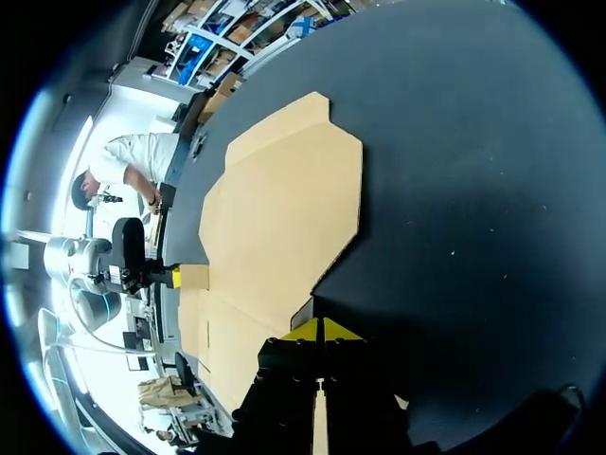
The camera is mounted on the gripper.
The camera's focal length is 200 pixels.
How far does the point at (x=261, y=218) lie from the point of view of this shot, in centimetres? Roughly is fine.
Estimated at 18 centimetres.
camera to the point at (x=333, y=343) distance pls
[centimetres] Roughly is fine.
About 7 centimetres from the camera.
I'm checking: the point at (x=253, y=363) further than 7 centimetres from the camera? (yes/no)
Yes
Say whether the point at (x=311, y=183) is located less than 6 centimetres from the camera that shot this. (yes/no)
No
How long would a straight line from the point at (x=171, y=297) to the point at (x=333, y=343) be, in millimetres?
I get 574 millimetres.
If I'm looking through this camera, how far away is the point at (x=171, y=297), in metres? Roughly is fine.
About 0.44 metres from the camera.
